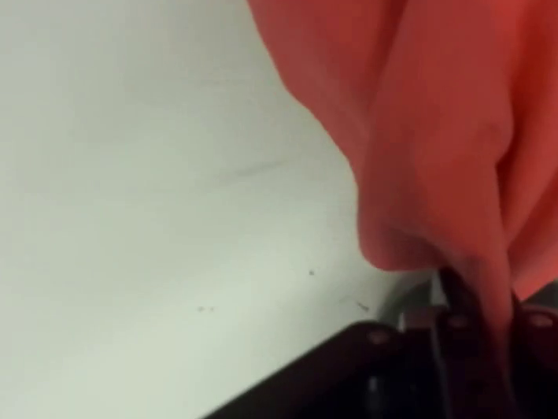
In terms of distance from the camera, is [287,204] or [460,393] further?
[287,204]

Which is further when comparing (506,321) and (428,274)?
(428,274)

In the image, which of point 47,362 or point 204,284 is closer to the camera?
point 204,284

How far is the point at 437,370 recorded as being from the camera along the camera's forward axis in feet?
0.33

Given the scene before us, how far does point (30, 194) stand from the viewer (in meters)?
0.27

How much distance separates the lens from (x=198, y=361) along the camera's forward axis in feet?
0.96

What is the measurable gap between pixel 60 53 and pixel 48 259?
100 millimetres

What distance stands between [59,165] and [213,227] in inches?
2.76

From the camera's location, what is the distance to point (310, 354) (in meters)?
0.11

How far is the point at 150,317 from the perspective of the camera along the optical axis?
289mm

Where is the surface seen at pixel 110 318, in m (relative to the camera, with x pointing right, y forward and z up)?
(-0.081, 0.295, -0.054)

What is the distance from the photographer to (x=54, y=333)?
12.14 inches

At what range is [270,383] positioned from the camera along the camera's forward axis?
10.6 cm

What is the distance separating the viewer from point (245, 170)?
240 mm

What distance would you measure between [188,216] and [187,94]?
5.4 centimetres

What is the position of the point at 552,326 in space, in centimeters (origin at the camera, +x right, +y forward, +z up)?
(5.9, 11.8, -2.5)

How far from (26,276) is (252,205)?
4.89 inches

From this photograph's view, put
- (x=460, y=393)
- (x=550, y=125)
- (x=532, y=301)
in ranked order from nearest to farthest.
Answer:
(x=460, y=393) → (x=550, y=125) → (x=532, y=301)

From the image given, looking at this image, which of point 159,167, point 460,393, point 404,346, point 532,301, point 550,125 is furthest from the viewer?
point 159,167

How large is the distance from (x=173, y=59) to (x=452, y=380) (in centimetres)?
17.2

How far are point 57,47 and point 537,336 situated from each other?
0.20m

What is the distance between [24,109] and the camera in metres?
0.25

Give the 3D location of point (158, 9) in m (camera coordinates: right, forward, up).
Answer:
(-0.043, 0.220, 0.072)
